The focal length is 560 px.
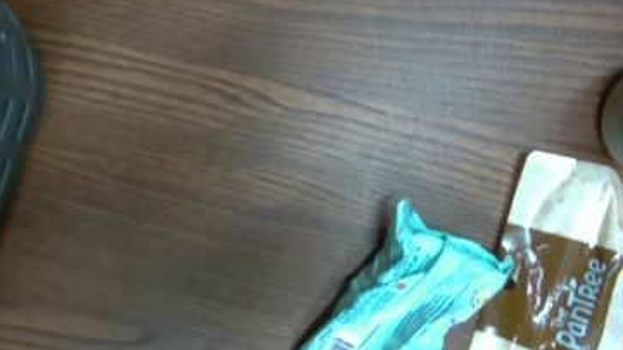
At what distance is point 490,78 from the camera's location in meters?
0.33

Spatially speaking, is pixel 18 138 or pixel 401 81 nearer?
pixel 18 138

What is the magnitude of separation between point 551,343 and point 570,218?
77 millimetres

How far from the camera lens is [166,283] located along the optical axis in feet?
1.09

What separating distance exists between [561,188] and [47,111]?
30.5 cm

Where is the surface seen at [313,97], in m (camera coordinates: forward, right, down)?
(0.330, 0.001, -0.045)

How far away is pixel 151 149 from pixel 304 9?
0.394 ft

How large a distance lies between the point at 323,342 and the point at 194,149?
0.445 feet

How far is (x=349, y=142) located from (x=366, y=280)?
8.1cm

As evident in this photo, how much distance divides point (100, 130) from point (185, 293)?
10.9 centimetres

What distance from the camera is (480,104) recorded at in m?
0.34

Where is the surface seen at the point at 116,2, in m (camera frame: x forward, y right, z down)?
(0.322, -0.112, -0.098)

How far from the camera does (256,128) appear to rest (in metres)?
0.33

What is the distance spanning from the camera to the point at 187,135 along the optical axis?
0.33 m

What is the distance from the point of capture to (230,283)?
0.34 meters

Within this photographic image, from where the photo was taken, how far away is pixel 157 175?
32.9 cm

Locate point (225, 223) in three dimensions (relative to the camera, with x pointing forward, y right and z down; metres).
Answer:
(0.332, -0.052, 0.029)

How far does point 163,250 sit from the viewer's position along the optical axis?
331 millimetres

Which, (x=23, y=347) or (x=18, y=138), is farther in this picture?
(x=23, y=347)

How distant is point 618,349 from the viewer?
328 millimetres

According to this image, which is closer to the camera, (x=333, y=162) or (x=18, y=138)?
(x=18, y=138)
